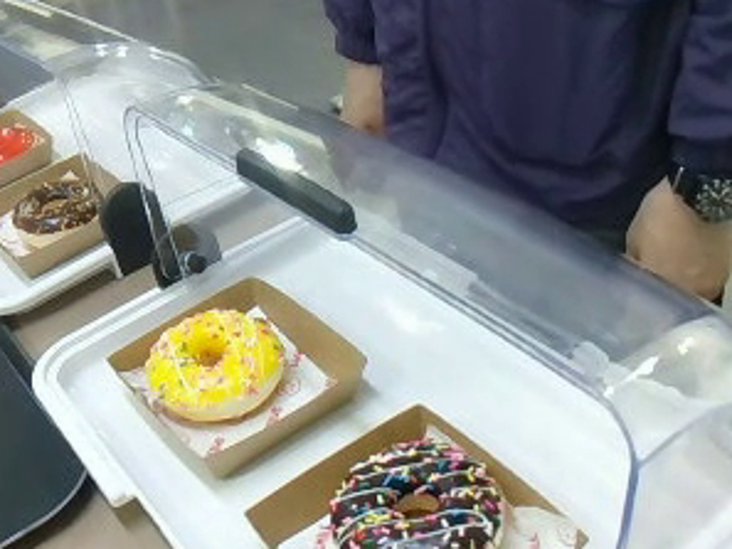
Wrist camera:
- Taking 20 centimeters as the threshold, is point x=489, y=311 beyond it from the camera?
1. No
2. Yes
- 2.
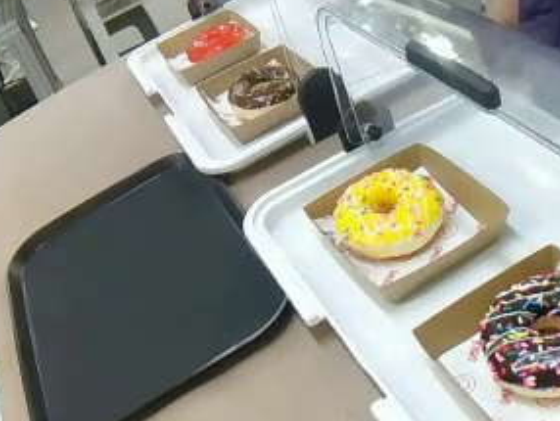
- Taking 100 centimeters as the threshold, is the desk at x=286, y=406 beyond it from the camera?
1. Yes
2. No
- 2.
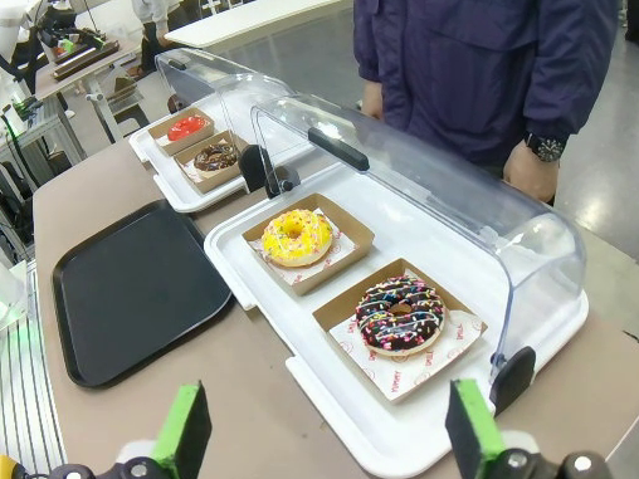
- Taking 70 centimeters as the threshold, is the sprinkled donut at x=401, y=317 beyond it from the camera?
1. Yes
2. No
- 2.
